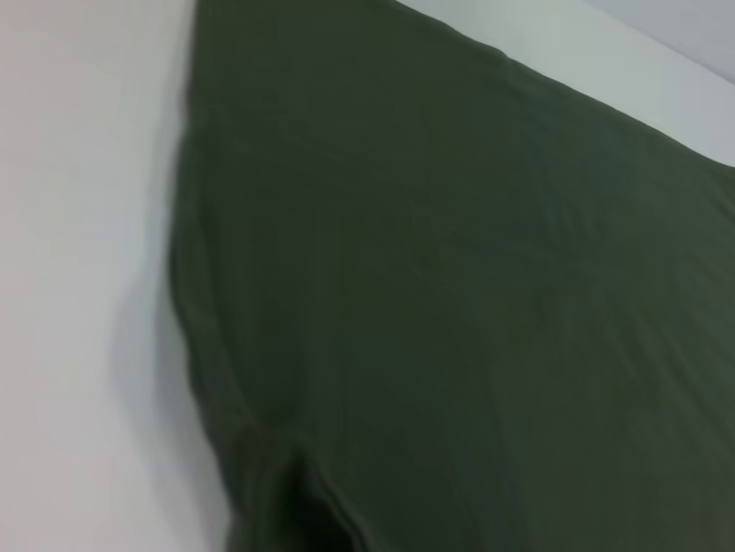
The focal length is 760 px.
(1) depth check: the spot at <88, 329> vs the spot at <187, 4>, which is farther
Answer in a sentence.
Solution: Of the spot at <88, 329> and the spot at <187, 4>, the one sitting further away is the spot at <187, 4>.
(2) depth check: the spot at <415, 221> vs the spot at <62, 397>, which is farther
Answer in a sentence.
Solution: Of the spot at <415, 221> and the spot at <62, 397>, the one sitting further away is the spot at <415, 221>.
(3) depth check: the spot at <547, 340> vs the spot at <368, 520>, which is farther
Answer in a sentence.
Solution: Of the spot at <547, 340> and the spot at <368, 520>, the one sitting further away is the spot at <547, 340>.
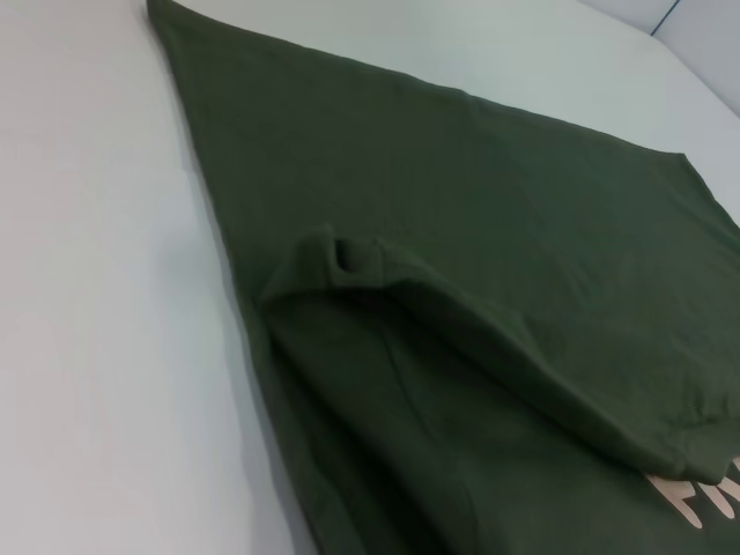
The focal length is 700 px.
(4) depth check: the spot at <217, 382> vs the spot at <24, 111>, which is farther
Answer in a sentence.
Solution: Of the spot at <217, 382> and the spot at <24, 111>, the one sitting further away is the spot at <24, 111>.
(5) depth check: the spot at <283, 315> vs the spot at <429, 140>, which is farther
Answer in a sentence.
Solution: Of the spot at <283, 315> and the spot at <429, 140>, the one sitting further away is the spot at <429, 140>.
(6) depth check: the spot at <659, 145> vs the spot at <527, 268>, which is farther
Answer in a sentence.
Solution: Of the spot at <659, 145> and the spot at <527, 268>, the one sitting further away is the spot at <659, 145>.
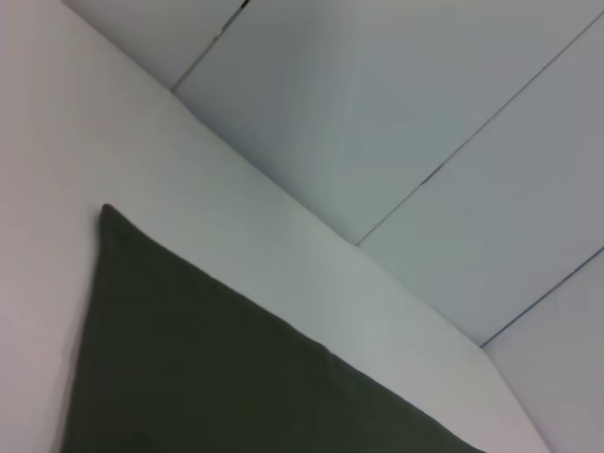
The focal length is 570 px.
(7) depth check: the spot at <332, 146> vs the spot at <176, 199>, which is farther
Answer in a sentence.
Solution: Of the spot at <332, 146> and the spot at <176, 199>, the one sitting further away is the spot at <332, 146>.
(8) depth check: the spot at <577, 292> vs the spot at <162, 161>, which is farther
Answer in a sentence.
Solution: Of the spot at <577, 292> and the spot at <162, 161>, the one sitting further away is the spot at <577, 292>.
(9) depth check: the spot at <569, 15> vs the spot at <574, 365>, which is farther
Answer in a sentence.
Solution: Of the spot at <569, 15> and the spot at <574, 365>, the one sitting further away is the spot at <574, 365>.
